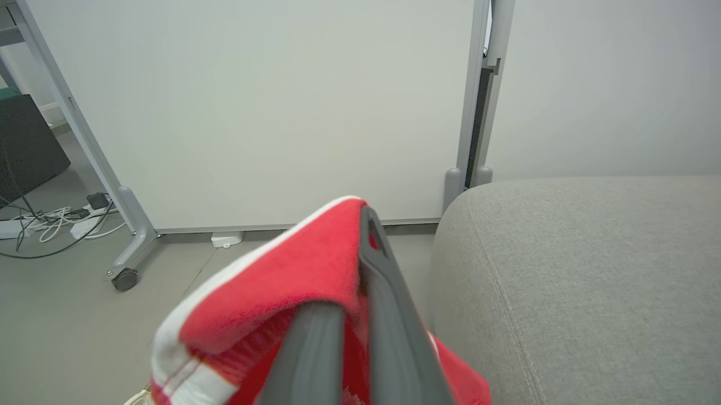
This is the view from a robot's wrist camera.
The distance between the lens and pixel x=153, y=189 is 79.4 cm.
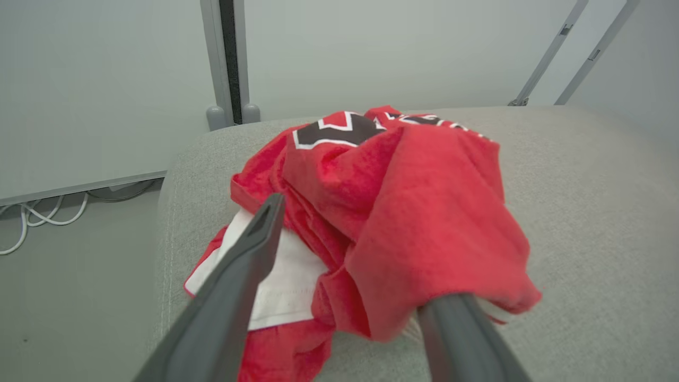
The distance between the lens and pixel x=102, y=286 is 51.3 cm.
